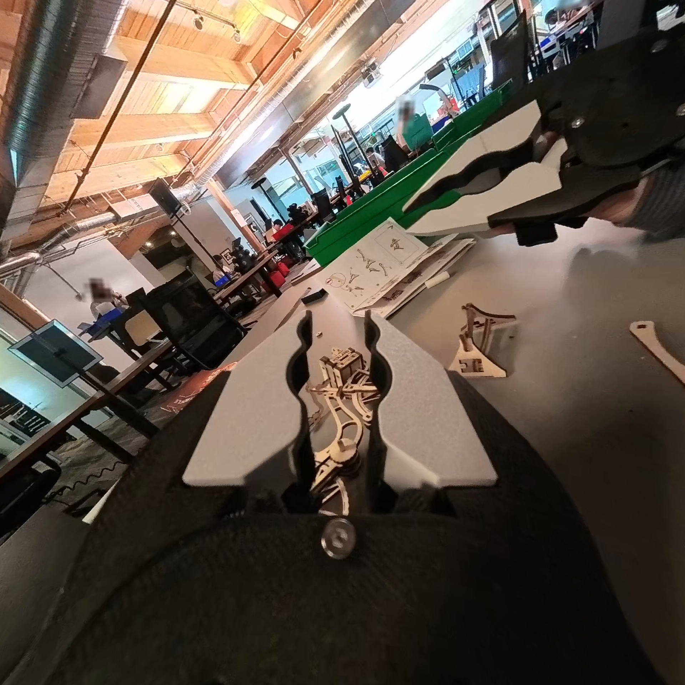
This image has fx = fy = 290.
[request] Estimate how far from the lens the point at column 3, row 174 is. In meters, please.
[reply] around 2.86 metres
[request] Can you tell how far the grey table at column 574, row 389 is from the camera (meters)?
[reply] around 0.15 metres
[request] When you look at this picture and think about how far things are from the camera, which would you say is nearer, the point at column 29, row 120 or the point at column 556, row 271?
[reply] the point at column 556, row 271
